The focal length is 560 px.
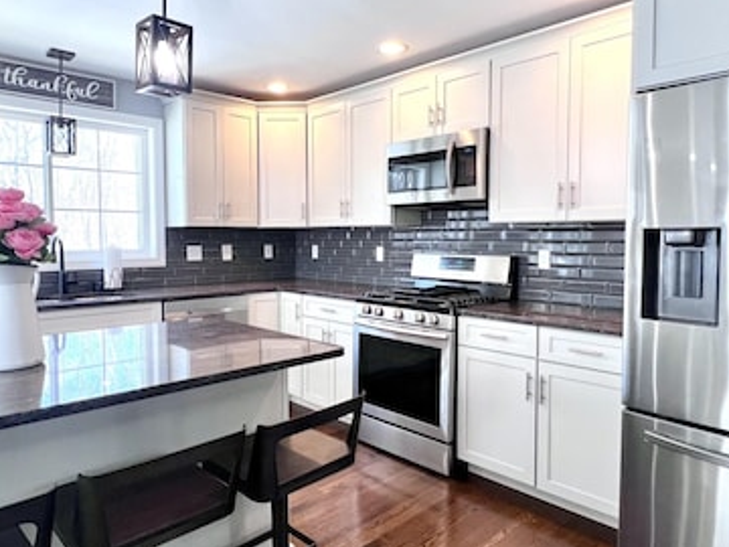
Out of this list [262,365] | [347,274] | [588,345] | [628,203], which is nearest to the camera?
[262,365]

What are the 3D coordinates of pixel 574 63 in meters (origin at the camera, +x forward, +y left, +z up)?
(2.74, -1.04, 1.04)

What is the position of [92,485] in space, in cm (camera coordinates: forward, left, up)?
(123, 60, -46)

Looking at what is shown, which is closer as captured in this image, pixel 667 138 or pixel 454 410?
pixel 667 138

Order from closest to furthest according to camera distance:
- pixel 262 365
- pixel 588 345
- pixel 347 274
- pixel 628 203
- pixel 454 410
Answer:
1. pixel 262 365
2. pixel 628 203
3. pixel 588 345
4. pixel 454 410
5. pixel 347 274

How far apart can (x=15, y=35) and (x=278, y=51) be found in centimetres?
148

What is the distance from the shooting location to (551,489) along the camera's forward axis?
263 centimetres

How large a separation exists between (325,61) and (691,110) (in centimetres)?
238

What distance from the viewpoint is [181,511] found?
1463 mm

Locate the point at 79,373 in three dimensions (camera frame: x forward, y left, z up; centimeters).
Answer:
(158, 80, -28)

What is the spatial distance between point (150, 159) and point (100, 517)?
344 centimetres

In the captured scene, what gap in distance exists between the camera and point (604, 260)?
2.97 m

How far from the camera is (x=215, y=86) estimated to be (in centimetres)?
424

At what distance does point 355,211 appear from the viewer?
13.1ft

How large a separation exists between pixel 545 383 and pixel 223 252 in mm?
2953

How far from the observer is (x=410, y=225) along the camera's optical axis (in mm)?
3858

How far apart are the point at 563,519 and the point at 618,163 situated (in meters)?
1.71

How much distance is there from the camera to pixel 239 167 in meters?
4.39

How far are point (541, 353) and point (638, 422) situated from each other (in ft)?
2.07

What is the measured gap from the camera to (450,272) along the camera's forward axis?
11.9 feet

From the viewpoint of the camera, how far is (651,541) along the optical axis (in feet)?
6.61

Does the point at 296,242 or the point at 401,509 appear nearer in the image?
the point at 401,509

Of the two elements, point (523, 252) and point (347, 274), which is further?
point (347, 274)
